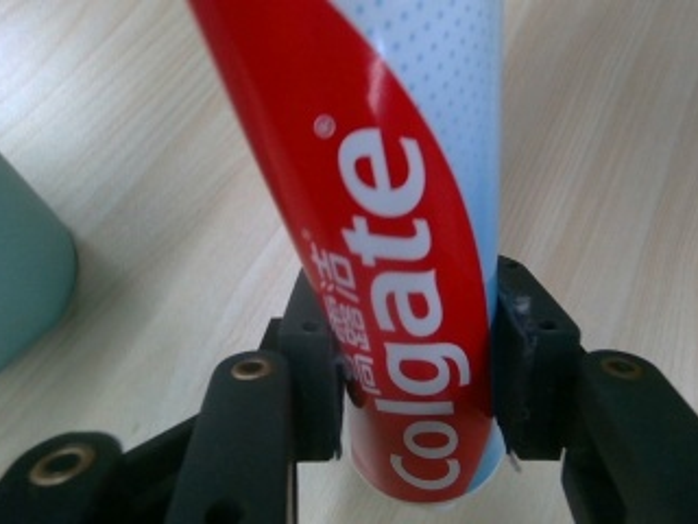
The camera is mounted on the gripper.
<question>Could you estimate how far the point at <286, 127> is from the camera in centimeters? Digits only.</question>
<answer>5.8</answer>
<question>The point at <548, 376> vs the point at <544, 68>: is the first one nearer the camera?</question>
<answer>yes</answer>
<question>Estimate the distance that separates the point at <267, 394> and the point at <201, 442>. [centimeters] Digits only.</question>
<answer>1.2</answer>
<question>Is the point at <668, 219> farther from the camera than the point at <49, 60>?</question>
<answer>no</answer>
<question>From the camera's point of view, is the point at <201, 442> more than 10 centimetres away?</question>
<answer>no</answer>
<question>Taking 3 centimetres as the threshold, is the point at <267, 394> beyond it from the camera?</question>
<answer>yes</answer>
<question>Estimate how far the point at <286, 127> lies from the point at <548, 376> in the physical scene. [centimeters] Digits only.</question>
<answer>5.5</answer>
